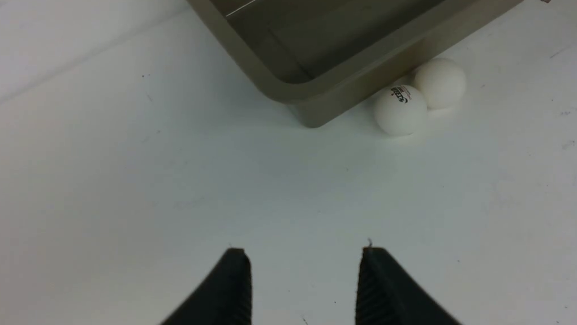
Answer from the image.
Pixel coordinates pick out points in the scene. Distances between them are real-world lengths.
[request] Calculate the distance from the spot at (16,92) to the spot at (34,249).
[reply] Just about 17.2 centimetres.
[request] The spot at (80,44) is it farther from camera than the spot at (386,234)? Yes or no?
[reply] Yes
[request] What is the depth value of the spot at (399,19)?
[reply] I'd say 47.6 centimetres.
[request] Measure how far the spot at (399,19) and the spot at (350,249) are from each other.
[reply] Straight line: 23.2 centimetres.
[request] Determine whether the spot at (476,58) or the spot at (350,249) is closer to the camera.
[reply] The spot at (350,249) sits closer.
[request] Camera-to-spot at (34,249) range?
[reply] Roughly 40.4 centimetres.
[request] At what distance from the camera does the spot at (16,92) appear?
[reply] Somewhere near 49.2 centimetres.
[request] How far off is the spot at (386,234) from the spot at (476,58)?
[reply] roughly 18.4 centimetres
